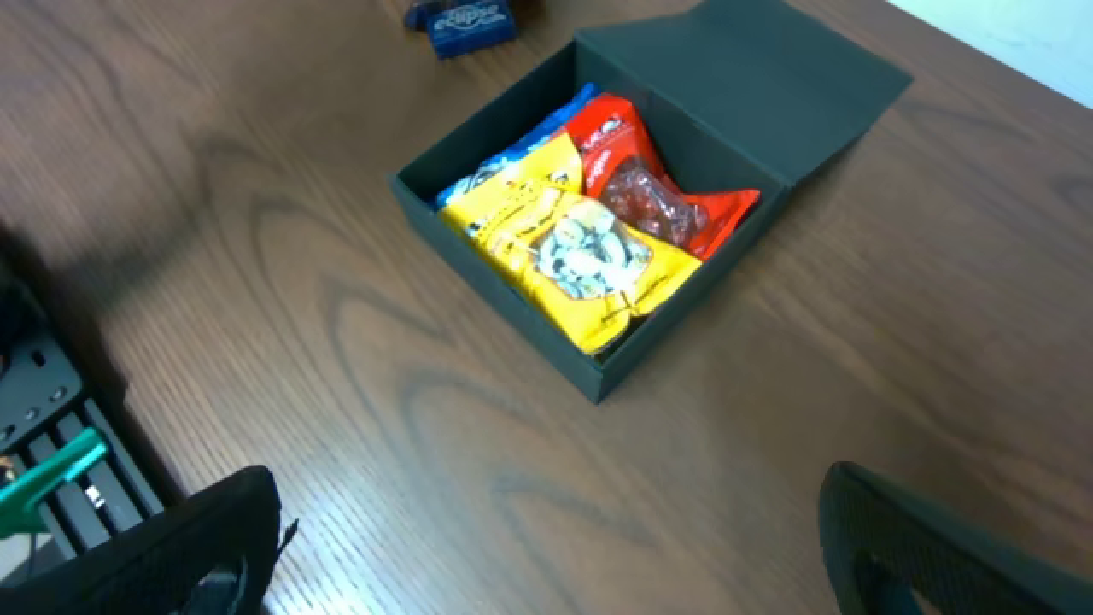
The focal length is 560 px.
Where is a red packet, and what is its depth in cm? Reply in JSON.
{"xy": [692, 221], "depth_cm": 36.9}
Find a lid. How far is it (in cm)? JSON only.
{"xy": [788, 91], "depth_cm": 48.0}
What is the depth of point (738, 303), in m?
0.413
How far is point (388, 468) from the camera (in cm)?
37.5
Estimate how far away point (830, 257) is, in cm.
42.6
